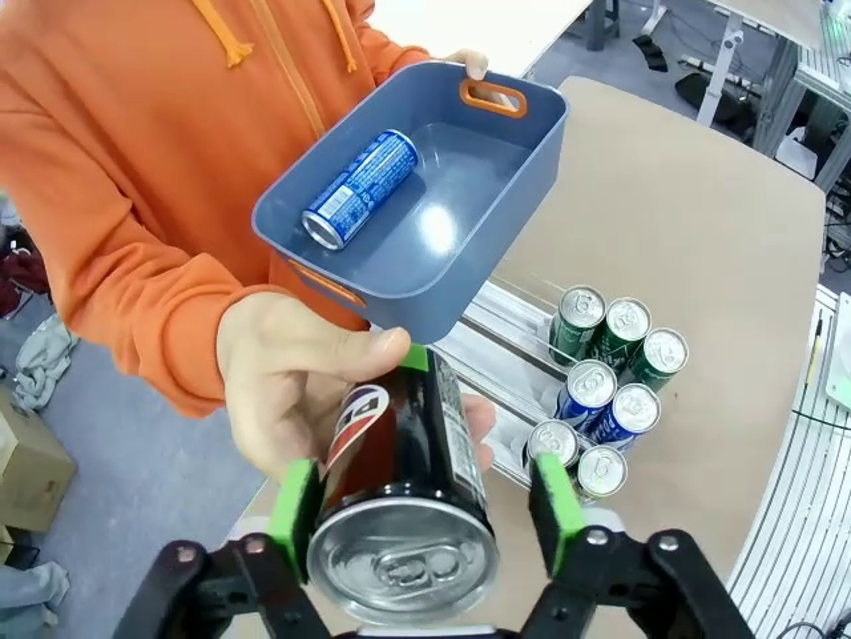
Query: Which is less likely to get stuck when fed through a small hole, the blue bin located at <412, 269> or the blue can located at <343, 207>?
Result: The blue can.
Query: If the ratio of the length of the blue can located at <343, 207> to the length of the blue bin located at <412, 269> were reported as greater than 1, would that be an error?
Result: Yes.
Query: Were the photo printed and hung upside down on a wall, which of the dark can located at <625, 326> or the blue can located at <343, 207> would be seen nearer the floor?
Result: The blue can.
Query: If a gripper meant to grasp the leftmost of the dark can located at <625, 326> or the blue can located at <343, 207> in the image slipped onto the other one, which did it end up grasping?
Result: The dark can.
